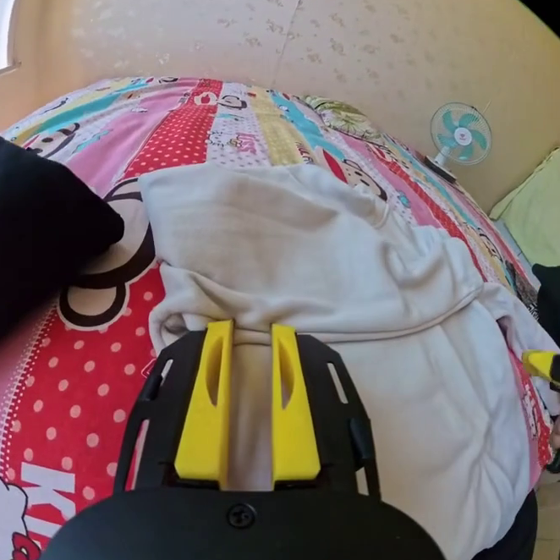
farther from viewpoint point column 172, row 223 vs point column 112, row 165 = point column 112, row 165
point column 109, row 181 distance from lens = 25.0 cm
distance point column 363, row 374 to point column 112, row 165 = 40.3 cm
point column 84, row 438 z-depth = 8.3 cm
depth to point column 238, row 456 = 10.8 cm
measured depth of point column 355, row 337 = 19.4 cm
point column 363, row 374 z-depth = 17.6 cm
